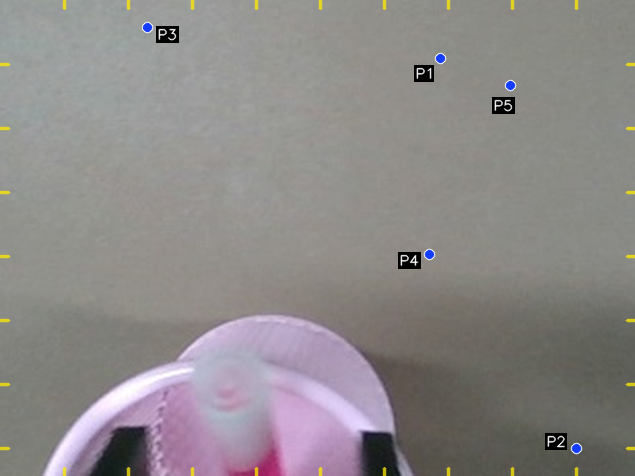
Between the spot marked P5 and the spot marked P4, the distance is 6.3 cm.
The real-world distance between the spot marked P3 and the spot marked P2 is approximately 20.4 cm.
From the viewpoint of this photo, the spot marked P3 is 27.1 cm away.
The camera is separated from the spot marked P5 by 26.6 cm.
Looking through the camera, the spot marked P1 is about 26.7 cm away.
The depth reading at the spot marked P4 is 27.1 cm.
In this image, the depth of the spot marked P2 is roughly 27.2 cm.
